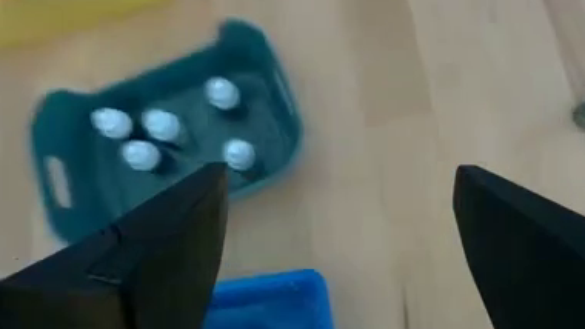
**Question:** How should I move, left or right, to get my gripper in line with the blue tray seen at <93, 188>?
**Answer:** Left

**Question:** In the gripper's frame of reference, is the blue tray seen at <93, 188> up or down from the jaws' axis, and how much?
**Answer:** 11.2 centimetres down

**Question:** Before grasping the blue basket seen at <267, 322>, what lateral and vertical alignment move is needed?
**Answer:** 2.7 centimetres left, then 17.8 centimetres down

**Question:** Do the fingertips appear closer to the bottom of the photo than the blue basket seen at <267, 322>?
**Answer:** No

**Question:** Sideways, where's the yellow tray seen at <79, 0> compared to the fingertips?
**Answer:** 15.9 centimetres left

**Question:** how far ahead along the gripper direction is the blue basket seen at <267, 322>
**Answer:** 14.4 centimetres

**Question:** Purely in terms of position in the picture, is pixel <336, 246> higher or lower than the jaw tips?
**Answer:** Lower

